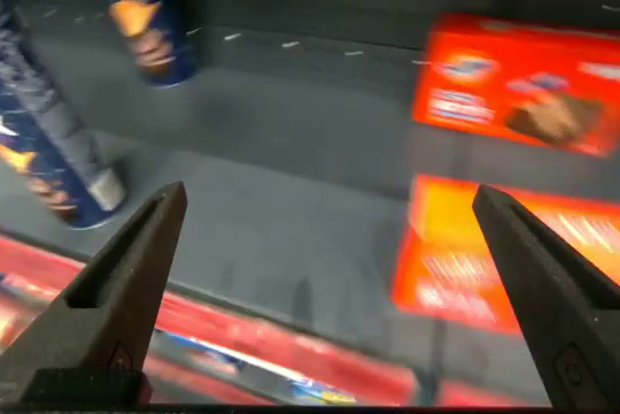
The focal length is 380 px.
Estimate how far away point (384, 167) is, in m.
0.37
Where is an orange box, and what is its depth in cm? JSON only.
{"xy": [531, 84], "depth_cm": 34.8}
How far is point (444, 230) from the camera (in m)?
0.22
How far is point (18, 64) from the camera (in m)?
0.24
